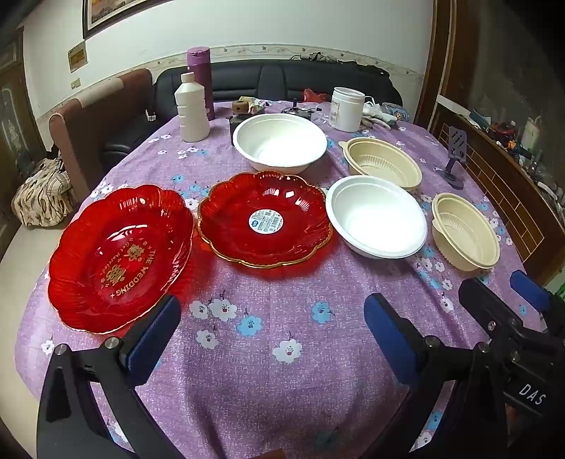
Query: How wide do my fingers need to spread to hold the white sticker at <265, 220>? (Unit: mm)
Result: 45 millimeters
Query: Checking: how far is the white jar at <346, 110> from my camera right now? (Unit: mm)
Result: 462 millimeters
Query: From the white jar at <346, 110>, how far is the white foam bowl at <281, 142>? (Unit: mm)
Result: 226 millimeters
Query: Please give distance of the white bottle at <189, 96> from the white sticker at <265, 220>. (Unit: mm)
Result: 329 millimeters
